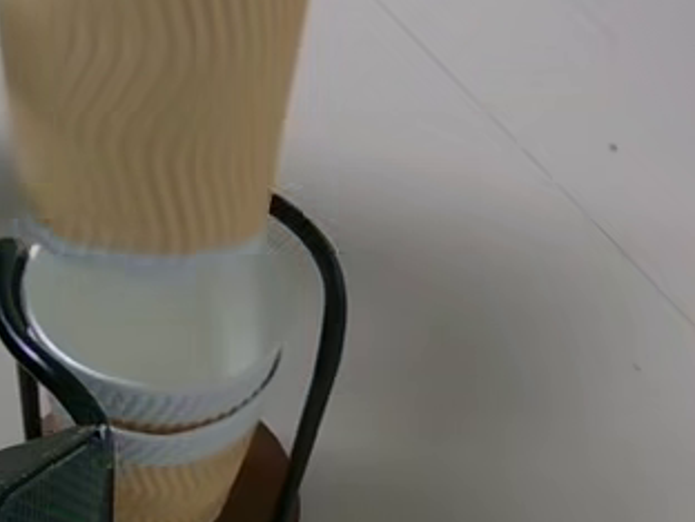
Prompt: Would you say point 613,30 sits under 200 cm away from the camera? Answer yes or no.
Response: Yes.

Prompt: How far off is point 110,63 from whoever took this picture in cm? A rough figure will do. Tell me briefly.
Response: About 16 cm.

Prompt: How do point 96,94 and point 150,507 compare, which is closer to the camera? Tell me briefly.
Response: Point 96,94, it seems.

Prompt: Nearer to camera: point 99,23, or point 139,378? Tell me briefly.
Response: Point 99,23, it seems.

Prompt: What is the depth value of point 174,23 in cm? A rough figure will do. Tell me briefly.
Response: 16 cm.

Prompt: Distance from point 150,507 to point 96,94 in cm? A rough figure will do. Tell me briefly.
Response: Just about 14 cm.

